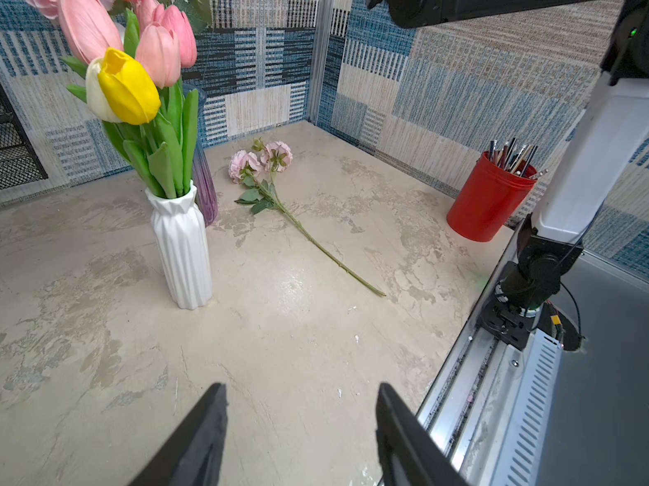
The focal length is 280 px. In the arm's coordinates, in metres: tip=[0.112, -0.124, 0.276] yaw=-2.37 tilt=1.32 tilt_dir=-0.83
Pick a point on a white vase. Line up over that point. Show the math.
White vase: pixel (177, 219)
Spot straight below the gripper: below the picture
Gap right in the picture ≈ -0.131 m
Gap up in the picture ≈ 0.211 m
Picture right, in the arm's axes = (cos(yaw), sin(yaw)) = (cos(-2.37), sin(-2.37)) = (-0.717, -0.697)
Picture up, in the arm's axes = (-sin(yaw), cos(yaw)) = (0.697, -0.717)
Move = gap right * picture right + gap up * picture up = -0.131 * (-0.717, -0.697) + 0.211 * (0.697, -0.717) = (0.241, -0.060) m
Target = tip + move = (0.112, -0.124) + (0.241, -0.060) = (0.353, -0.184) m
Distance to move = sqrt(0.241^2 + (-0.060)^2) = 0.248 m
Lined up before the move (within 0.02 m)? 0.248 >= 0.02, so no
